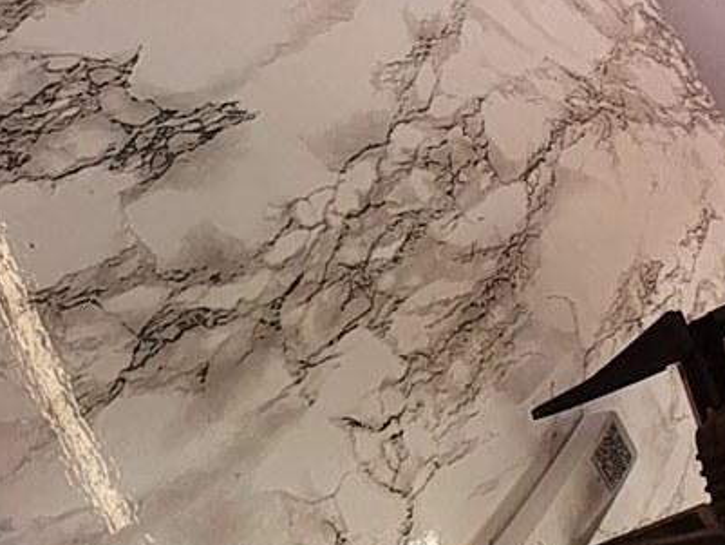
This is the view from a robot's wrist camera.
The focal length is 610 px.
distance camera the spot at column 228, row 372 Answer: Around 217 millimeters.
Which one is closer to the lens, the spot at column 219, row 185 or the spot at column 720, row 250, in this image? Answer: The spot at column 219, row 185.
Quick check: how far is the spot at column 720, row 250 from the spot at column 172, row 37? Answer: Around 461 millimeters.
Is the spot at column 655, row 11 more than 300 millimeters from where the picture was taken? Answer: Yes.
When you look at this picture and think about how far things are from the camera, which would you say is nearer, the spot at column 512, row 346 or the spot at column 172, row 37? Answer: The spot at column 172, row 37.
Let me know the depth of the spot at column 98, row 86. Answer: Around 222 millimeters.
Calculate the distance from the spot at column 228, row 372 to the spot at column 512, row 346. Answer: Around 147 millimeters.
